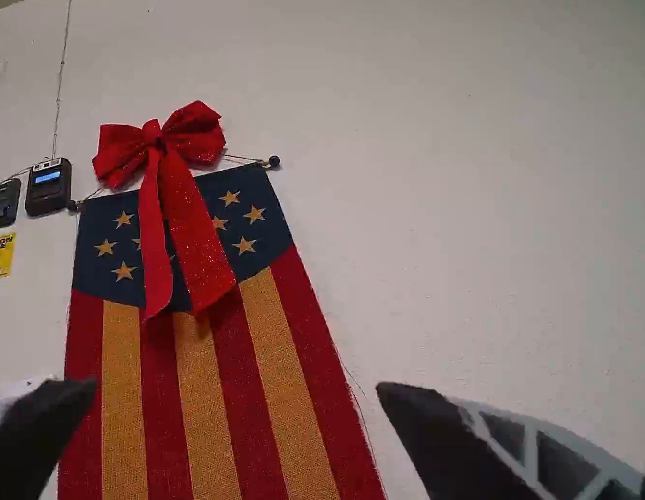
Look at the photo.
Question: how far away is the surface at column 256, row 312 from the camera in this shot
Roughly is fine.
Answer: ~0.61 m.

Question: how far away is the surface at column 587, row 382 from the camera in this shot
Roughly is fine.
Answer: ~0.56 m.

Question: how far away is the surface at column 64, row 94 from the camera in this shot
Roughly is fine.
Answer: ~1.01 m.

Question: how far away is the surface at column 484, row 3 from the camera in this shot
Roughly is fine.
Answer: ~1.26 m.

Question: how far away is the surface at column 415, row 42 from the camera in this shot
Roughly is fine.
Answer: ~1.11 m.

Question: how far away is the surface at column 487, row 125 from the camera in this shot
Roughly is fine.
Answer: ~0.89 m.

